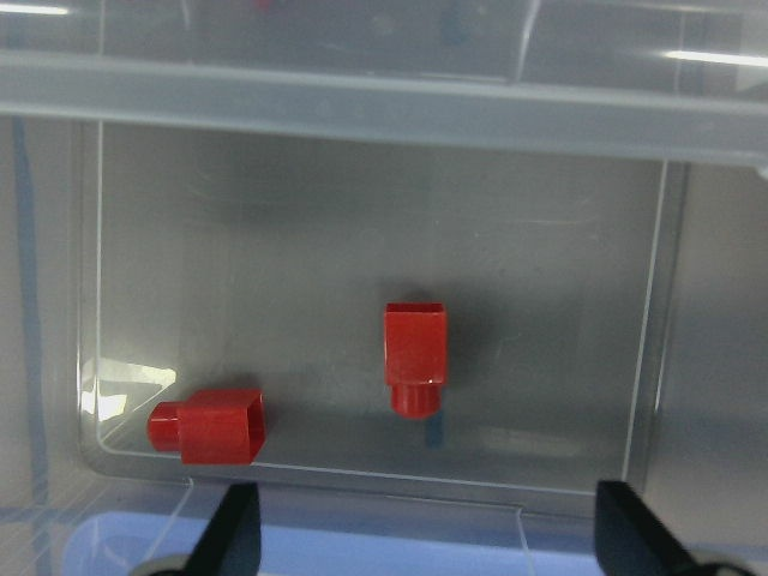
How wide should I open the fingers to get around the red block at (414,327) (cm)? Answer in JSON. Answer: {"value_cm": 3}
how long the red block at (414,327) in real life
[cm] Answer in JSON. Answer: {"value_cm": 6}
What distance separates the red block at (414,327) from the camera (cm)? Answer in JSON. Answer: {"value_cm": 27}
